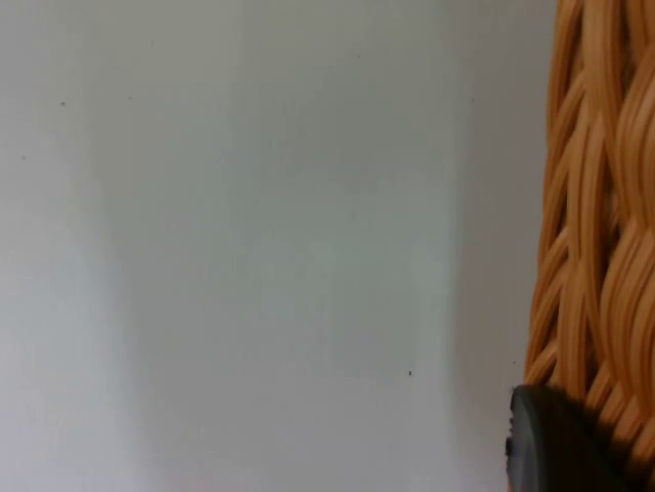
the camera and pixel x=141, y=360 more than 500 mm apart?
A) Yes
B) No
B
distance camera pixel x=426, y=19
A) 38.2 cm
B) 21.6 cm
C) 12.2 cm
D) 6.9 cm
B
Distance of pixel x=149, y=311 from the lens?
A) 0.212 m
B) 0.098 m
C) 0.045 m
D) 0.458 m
A
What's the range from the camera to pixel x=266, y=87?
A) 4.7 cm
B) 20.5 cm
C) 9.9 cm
B
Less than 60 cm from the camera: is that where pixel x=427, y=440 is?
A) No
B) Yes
B
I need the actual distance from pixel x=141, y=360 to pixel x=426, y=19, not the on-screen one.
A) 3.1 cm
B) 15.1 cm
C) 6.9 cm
B
